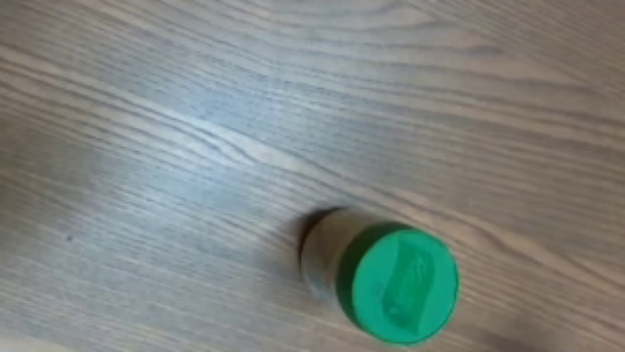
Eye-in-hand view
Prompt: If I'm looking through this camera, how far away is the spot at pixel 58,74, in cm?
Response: Around 38.1 cm.

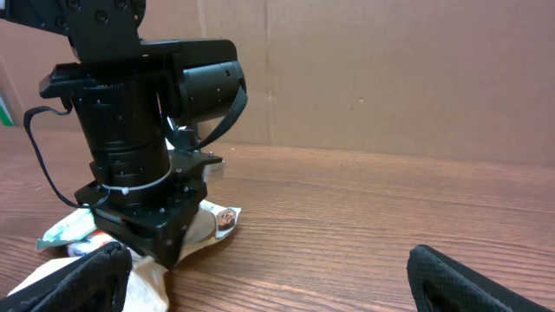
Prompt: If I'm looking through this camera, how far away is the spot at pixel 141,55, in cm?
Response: Around 18.3 cm.

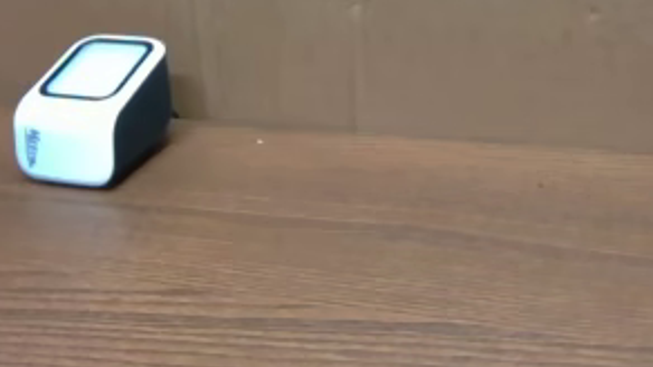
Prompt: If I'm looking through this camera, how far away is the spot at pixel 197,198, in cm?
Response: Around 55.6 cm.

